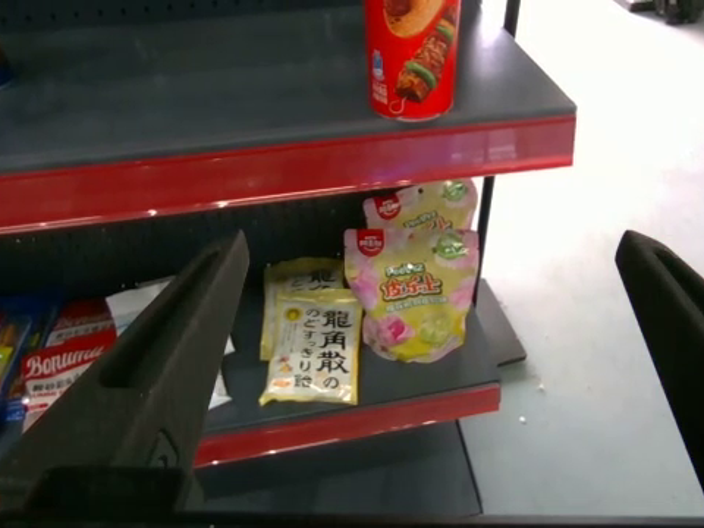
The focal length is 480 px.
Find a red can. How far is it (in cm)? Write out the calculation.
Pixel: (412, 55)
Endpoints: (368, 60), (456, 60)
Size in pixels = 456 - 368 = 88 px
Actual size ≈ 6.2 cm
Distance = focal length × actual size / size in pixels = 480 × 6.2 / 88 = 33.8 cm
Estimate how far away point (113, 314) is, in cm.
71.6
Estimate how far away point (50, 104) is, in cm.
39.7
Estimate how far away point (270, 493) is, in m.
1.020
